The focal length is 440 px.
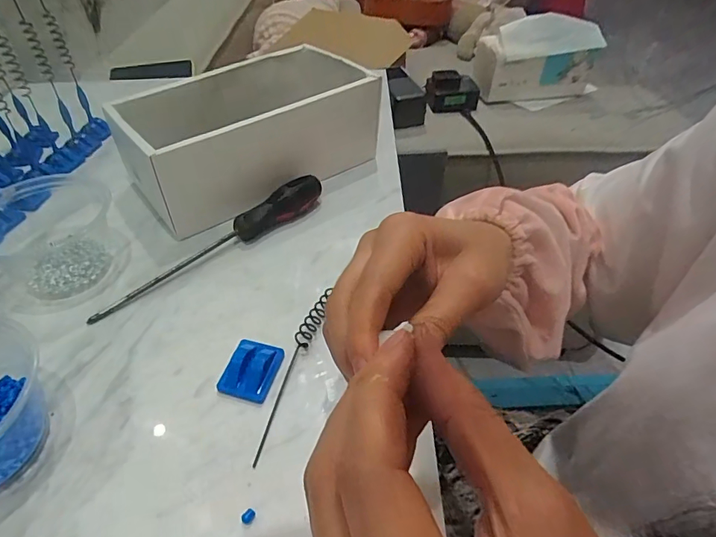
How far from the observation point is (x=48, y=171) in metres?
0.458

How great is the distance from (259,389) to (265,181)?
21.9 centimetres

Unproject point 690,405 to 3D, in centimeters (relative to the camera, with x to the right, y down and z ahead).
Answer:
(16.3, 7.0, 24.2)

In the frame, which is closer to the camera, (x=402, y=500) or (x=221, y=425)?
(x=402, y=500)

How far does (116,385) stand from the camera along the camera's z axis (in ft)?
0.924

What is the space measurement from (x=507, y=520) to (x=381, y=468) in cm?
3.7

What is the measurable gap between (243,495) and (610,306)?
316 millimetres

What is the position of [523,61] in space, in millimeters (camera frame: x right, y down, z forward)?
(249, -319, 762)

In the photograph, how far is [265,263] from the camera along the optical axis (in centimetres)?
38.1

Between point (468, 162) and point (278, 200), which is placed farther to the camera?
point (468, 162)

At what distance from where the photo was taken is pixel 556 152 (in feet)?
2.372

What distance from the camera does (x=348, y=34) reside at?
1.347 meters

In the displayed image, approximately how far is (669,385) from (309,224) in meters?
0.289

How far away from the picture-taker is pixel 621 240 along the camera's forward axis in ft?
1.154

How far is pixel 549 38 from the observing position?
2.508 feet

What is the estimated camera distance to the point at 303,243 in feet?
1.319

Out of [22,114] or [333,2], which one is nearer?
[22,114]

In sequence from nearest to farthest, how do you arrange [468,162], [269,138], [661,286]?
[661,286]
[269,138]
[468,162]

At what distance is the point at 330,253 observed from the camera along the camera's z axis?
391 mm

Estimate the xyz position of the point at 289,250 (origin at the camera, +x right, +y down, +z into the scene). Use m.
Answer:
(-0.064, -0.015, 0.394)

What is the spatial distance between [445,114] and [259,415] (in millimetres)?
631

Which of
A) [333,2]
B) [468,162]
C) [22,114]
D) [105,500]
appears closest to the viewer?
[105,500]

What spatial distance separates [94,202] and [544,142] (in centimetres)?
63.2
